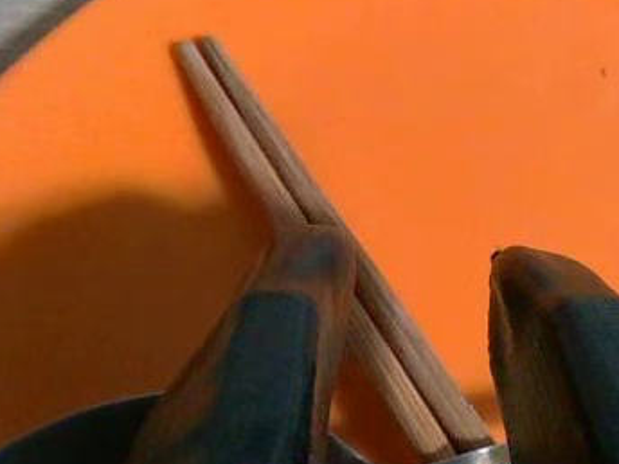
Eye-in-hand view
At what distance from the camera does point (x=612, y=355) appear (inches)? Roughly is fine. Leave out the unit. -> 3
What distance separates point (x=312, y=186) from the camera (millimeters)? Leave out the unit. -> 133
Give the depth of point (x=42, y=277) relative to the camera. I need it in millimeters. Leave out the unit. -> 118
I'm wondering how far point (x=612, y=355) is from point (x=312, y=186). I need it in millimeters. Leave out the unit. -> 74
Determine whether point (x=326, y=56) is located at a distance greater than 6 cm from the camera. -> Yes
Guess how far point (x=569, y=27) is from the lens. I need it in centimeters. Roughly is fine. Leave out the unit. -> 17
